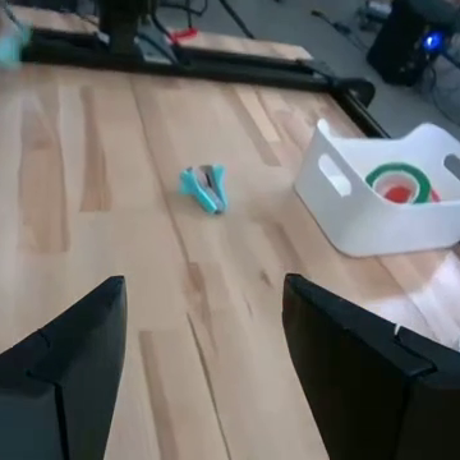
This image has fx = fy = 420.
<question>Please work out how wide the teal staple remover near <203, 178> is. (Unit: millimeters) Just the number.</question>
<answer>45</answer>
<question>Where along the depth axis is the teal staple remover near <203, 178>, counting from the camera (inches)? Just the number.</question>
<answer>17.2</answer>
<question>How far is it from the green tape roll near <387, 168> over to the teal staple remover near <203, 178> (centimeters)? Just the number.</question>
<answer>19.2</answer>
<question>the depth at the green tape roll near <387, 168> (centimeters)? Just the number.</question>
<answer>43.2</answer>
